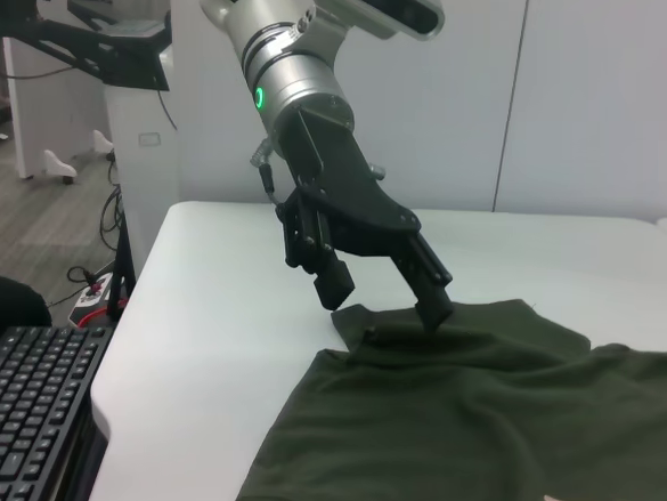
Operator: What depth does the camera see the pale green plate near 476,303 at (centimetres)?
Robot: no pale green plate visible
Operator: Distance between the surface at 60,281 and the keyboard near 24,419 please
Measure in centimetres.
Robot: 149.1
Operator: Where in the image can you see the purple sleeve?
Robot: purple sleeve not visible
